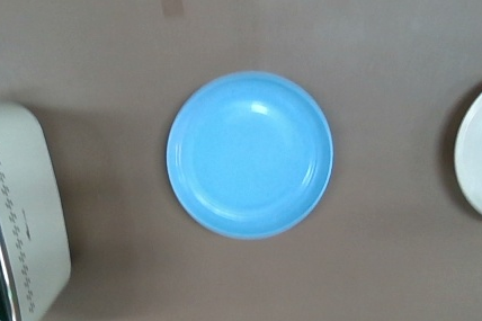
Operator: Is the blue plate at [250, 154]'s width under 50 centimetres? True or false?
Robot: True
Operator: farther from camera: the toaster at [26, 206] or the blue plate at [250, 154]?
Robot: I think the blue plate.
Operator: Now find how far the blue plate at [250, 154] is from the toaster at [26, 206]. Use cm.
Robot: 26.3 centimetres
